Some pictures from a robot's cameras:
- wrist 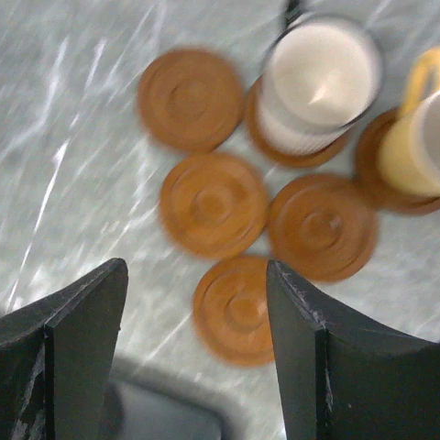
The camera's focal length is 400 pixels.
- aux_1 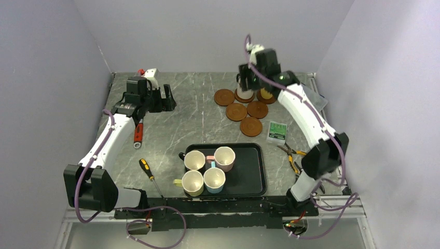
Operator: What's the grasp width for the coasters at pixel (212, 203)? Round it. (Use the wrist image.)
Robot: Approximately 11 centimetres.
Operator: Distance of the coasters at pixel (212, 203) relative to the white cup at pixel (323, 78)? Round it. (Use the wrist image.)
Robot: Approximately 16 centimetres.
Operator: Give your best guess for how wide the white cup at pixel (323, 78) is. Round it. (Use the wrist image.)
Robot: Approximately 9 centimetres.
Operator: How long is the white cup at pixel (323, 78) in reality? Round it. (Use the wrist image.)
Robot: Approximately 13 centimetres.
